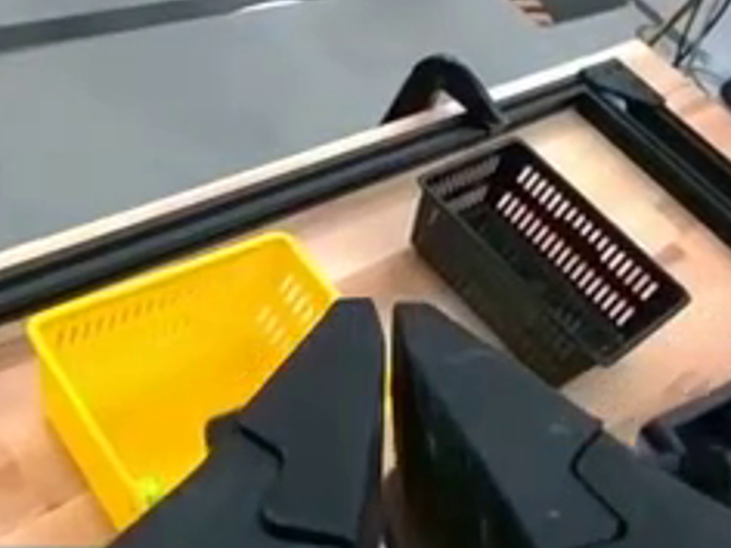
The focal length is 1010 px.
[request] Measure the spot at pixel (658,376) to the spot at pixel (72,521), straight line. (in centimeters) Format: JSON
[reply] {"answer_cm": 38.4}
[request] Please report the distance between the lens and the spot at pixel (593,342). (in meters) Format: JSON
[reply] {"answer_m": 0.641}
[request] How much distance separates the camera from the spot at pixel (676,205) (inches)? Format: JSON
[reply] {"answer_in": 31.5}
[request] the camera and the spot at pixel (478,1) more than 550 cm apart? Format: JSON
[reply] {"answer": false}
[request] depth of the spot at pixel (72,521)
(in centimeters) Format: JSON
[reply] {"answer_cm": 44.1}
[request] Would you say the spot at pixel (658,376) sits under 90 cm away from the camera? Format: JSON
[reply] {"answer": true}
